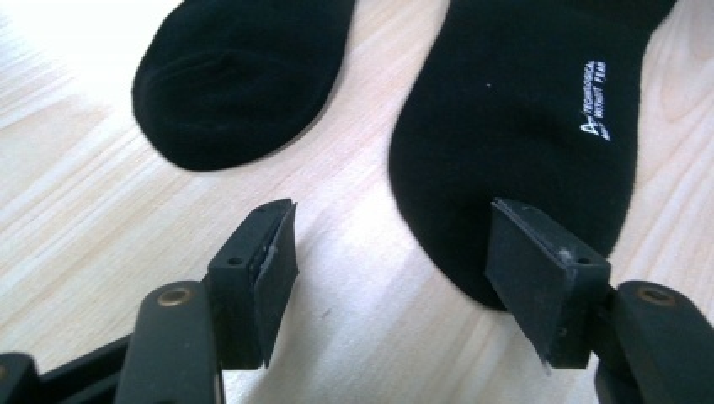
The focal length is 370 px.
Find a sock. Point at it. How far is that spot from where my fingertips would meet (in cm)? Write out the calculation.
Where the fingertips would meet: pixel (388, 226), depth ≈ 11.4 cm
Sock: pixel (516, 128), depth ≈ 13.2 cm
Ahead = object depth - fingertip depth = 13.2 - 11.4 = 1.8 cm
Right of the fingertips ≈ 4.8 cm
Down from the fingertips ≈ -3.4 cm
Total distance = √(ahead² + right² + down²) = √(1.8² + 4.8² + (-3.4)²) = 6.2 cm
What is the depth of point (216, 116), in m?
0.136
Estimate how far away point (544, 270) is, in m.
0.071
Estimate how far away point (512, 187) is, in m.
0.106
